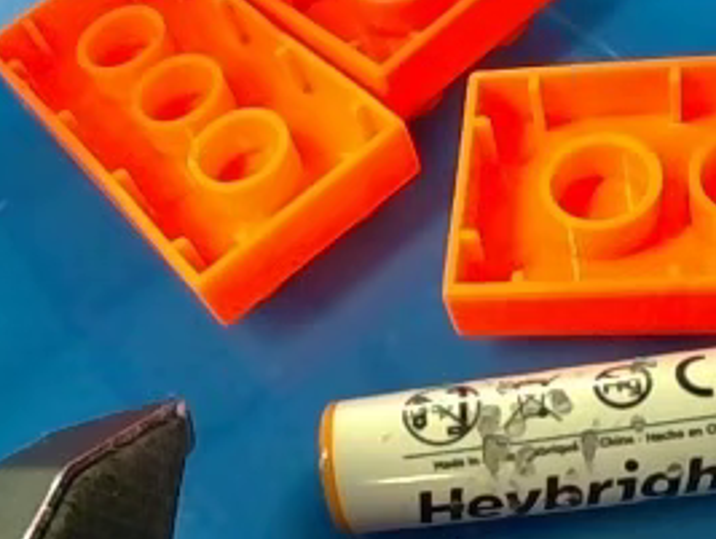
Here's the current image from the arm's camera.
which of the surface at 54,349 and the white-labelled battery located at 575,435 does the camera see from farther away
Out of the surface at 54,349 and the white-labelled battery located at 575,435, the one further from the camera is the surface at 54,349.

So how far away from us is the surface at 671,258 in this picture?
The distance from the camera to the surface at 671,258 is 11.5 cm.

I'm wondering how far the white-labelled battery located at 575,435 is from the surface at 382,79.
Measured in 3D, the distance from the surface at 382,79 to the white-labelled battery located at 575,435 is 5.6 cm.

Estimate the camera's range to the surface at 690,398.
The depth of the surface at 690,398 is 10.0 cm.

